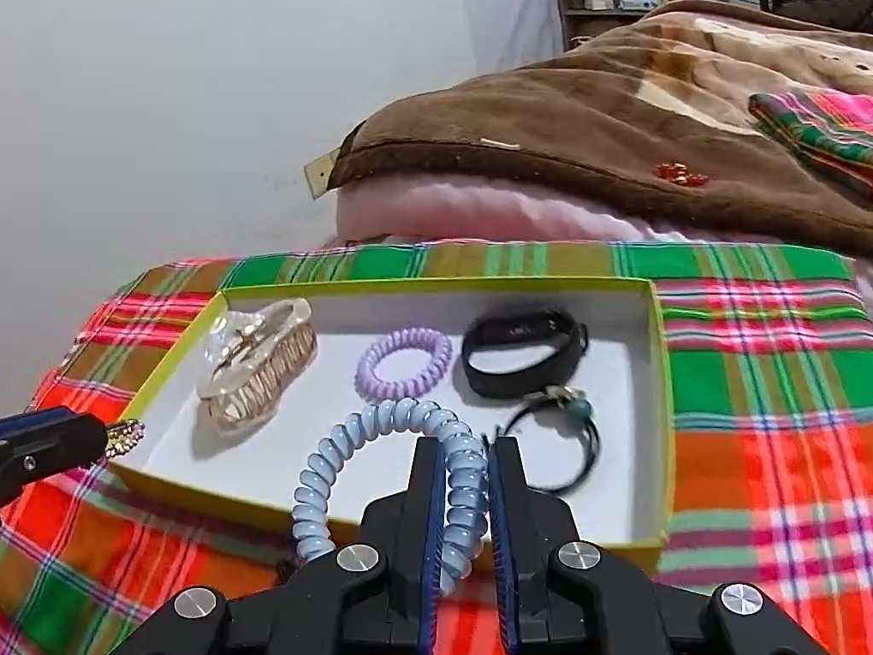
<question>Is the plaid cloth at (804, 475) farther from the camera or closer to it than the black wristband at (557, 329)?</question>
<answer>Closer.</answer>
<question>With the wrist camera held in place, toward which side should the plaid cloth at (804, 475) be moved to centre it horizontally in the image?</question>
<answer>Left.</answer>
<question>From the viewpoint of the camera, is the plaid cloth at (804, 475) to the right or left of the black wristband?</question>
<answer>Right.</answer>
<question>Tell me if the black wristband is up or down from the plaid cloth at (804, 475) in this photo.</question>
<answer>Up.</answer>
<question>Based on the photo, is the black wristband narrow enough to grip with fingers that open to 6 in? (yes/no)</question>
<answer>Yes.</answer>
